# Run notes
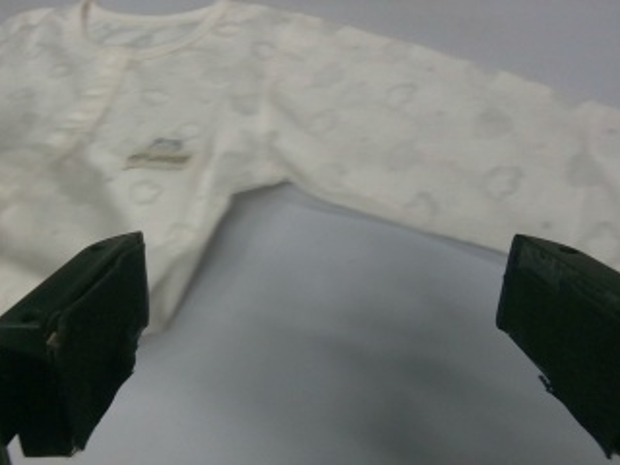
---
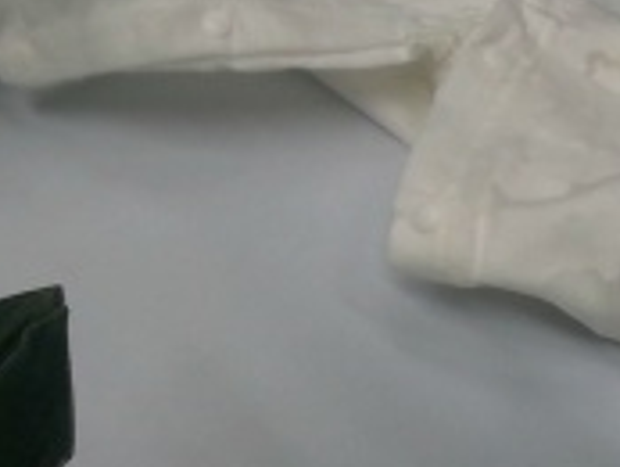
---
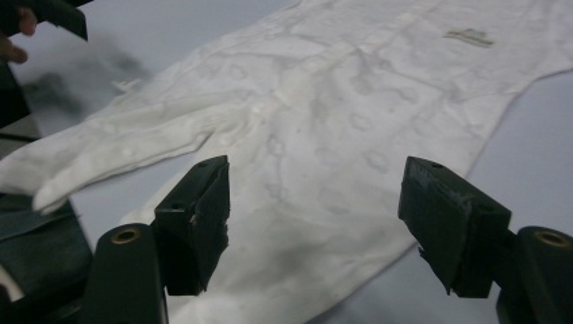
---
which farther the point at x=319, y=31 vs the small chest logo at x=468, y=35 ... the point at x=319, y=31
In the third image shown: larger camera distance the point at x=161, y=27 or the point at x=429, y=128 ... the point at x=161, y=27
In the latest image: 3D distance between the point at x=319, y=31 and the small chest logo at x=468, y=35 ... 13 cm
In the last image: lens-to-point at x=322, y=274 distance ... 15 cm
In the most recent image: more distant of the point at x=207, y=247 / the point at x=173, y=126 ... the point at x=173, y=126
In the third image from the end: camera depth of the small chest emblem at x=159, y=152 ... 21 cm
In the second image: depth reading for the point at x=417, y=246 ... 20 cm
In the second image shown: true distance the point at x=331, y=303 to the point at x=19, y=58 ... 14 cm
